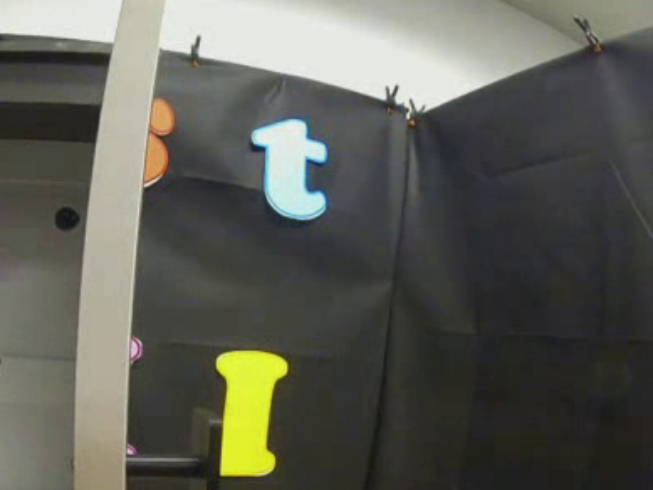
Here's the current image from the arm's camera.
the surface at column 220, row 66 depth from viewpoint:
1291 mm
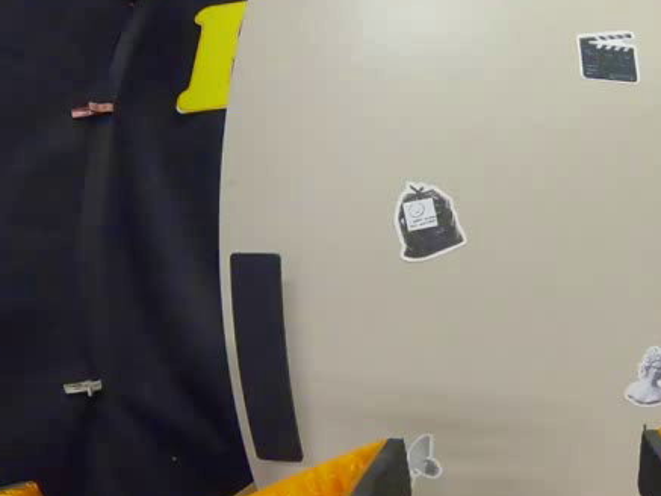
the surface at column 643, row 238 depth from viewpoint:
279 mm
